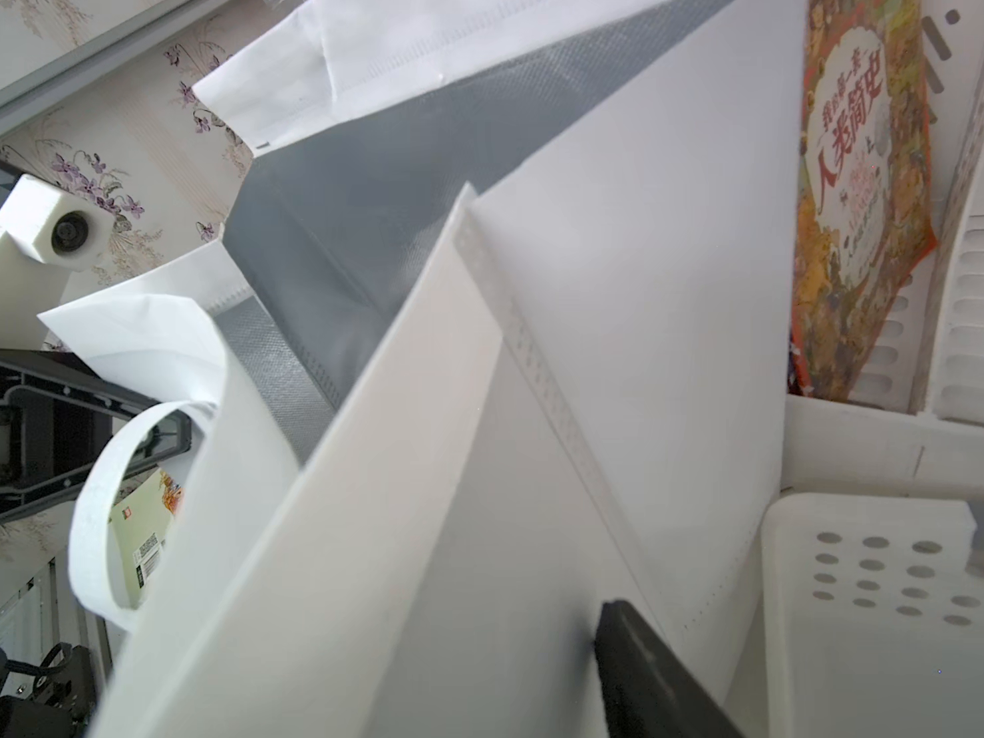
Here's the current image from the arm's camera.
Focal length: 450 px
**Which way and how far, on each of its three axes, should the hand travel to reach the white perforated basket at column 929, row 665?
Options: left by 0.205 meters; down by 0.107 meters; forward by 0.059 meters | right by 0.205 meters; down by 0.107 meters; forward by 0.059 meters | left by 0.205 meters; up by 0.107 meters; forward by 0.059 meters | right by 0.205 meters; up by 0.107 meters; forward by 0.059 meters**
right by 0.205 meters; down by 0.107 meters; forward by 0.059 meters

